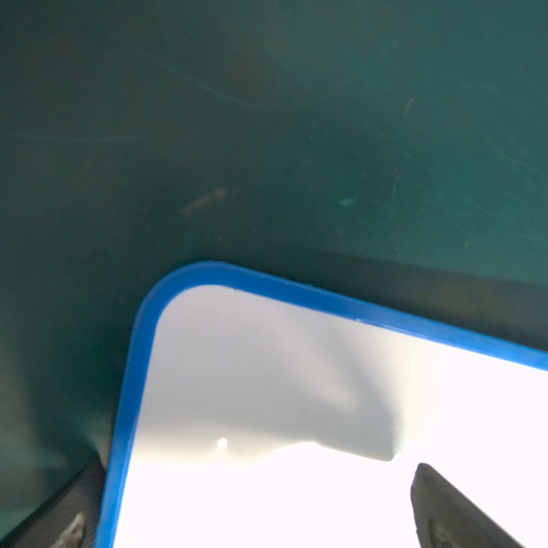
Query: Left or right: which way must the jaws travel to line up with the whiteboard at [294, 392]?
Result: Right
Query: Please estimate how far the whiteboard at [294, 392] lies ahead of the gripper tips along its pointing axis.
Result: 0.9 cm
